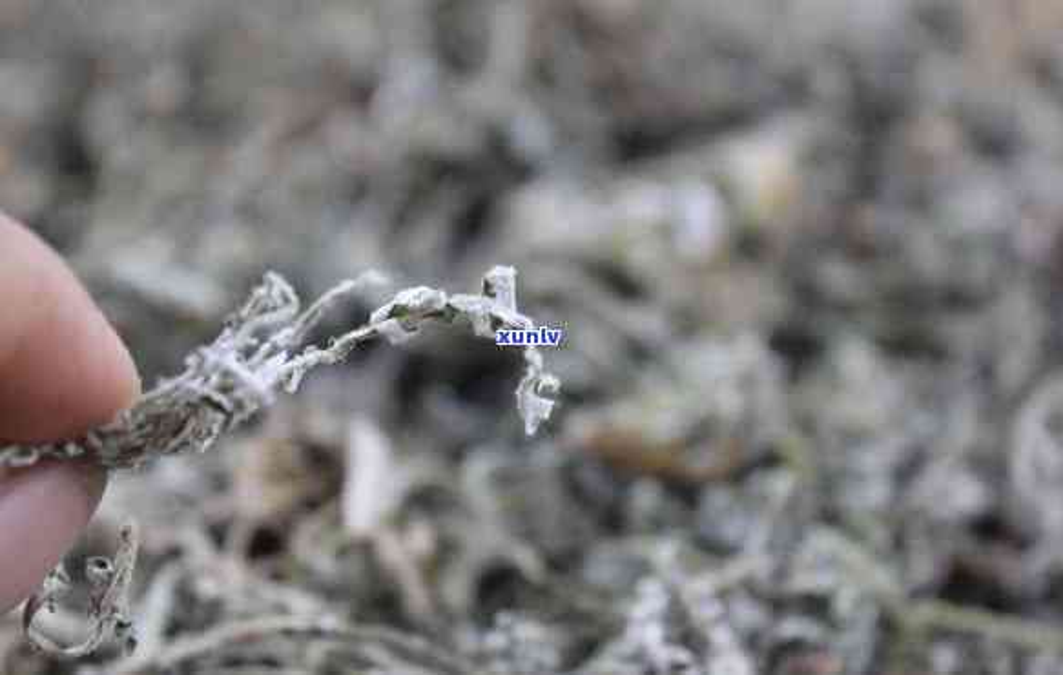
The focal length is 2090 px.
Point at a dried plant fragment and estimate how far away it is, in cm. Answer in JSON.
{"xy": [99, 601], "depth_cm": 16.3}
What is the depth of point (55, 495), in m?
0.159
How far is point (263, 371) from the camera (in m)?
0.156
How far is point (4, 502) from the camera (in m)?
0.157
